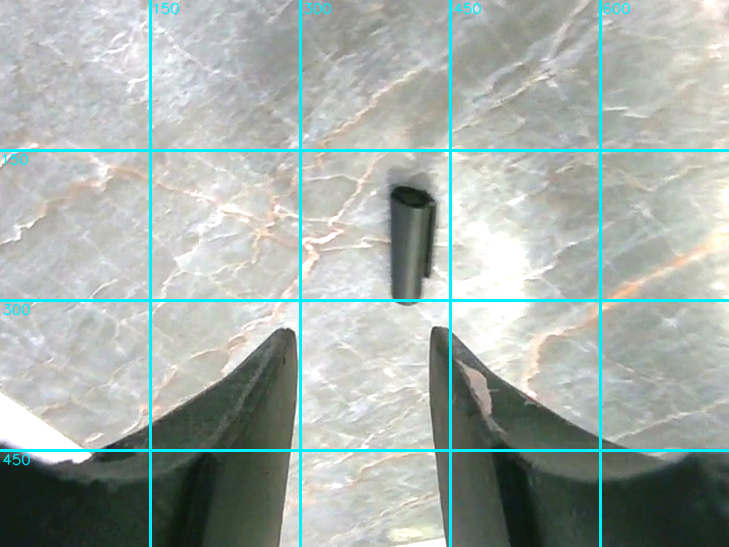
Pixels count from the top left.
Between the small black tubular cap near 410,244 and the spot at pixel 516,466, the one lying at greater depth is the small black tubular cap near 410,244.
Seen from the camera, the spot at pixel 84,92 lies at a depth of 6 in.
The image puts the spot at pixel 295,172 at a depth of 7 in.
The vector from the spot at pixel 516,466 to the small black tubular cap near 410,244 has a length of 4 in.
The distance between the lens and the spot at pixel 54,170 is 7 in.
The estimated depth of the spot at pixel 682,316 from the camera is 8 in.
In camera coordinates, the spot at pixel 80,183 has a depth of 7 in.
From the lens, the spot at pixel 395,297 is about 7 in away.
